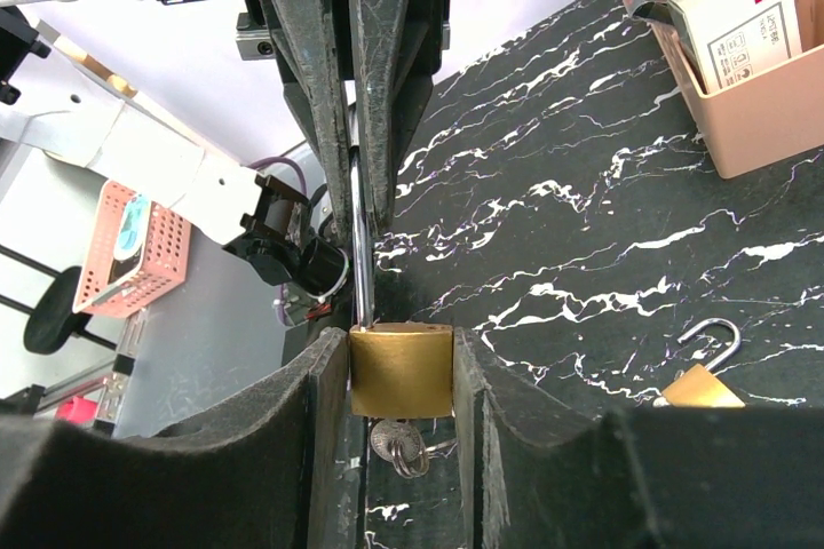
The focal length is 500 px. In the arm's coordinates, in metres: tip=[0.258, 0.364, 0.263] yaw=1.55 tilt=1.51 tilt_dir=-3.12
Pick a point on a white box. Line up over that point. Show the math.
White box: at (738, 33)
Spot straight below the gripper: (398, 338)
Error right in the picture ~ 0.152 m
Error up in the picture ~ 0.218 m
Picture right, in the arm's axes = (cos(yaw), sin(yaw)) = (cos(1.55), sin(1.55)) = (0.021, 1.000)
Picture up, in the arm's axes = (-sin(yaw), cos(yaw)) = (-1.000, 0.021)
Move = error right * picture right + error up * picture up = 0.152 * (0.021, 1.000) + 0.218 * (-1.000, 0.021) = (-0.215, 0.157) m
Goal = tip + move = (0.258, 0.364) + (-0.215, 0.157) = (0.043, 0.521) m
Distance to move = sqrt((-0.215)**2 + 0.157**2) = 0.266 m
Lined up to begin with (within 0.02 m)? 0.266 >= 0.02, so no
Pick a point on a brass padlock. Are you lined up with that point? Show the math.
Brass padlock: at (697, 389)
Spot straight below the gripper: (398, 338)
Error right in the picture ~ 0.060 m
Error up in the picture ~ 0.047 m (measured in the arm's xy plane; from this camera angle, the point appears below the landing spot)
Picture right, in the arm's axes = (cos(yaw), sin(yaw)) = (cos(1.55), sin(1.55)) = (0.021, 1.000)
Picture up, in the arm's axes = (-sin(yaw), cos(yaw)) = (-1.000, 0.021)
Move = error right * picture right + error up * picture up = 0.060 * (0.021, 1.000) + 0.047 * (-1.000, 0.021) = (-0.046, 0.061) m
Goal = tip + move = (0.258, 0.364) + (-0.046, 0.061) = (0.212, 0.425) m
Distance to move = sqrt((-0.046)**2 + 0.061**2) = 0.076 m
Lined up (within 0.02 m)? 0.076 >= 0.02, so no
